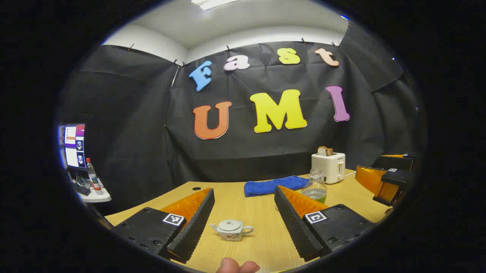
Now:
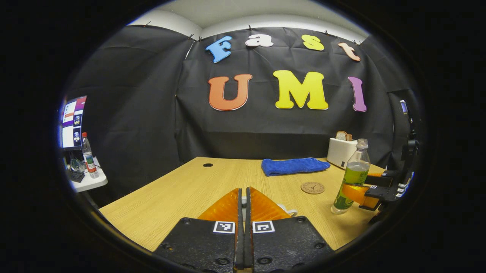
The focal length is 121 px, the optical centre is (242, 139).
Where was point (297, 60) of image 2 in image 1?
[273, 79]
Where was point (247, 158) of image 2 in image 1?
[233, 181]
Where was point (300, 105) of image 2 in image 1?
[278, 127]
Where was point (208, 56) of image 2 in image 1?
[191, 84]
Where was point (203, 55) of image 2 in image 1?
[187, 83]
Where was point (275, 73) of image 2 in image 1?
[251, 98]
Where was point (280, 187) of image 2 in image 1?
[255, 207]
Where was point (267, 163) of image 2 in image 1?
[248, 185]
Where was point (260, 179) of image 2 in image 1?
[239, 200]
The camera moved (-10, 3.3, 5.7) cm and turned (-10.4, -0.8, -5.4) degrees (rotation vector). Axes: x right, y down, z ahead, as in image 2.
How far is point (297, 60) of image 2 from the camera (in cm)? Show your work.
In image 1: (273, 79)
Lens distortion: too large to triangulate
Depth by eye: about 60.1 cm
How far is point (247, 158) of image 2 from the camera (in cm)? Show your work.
In image 1: (233, 181)
Lens distortion: too large to triangulate
Depth by eye: about 73.6 cm
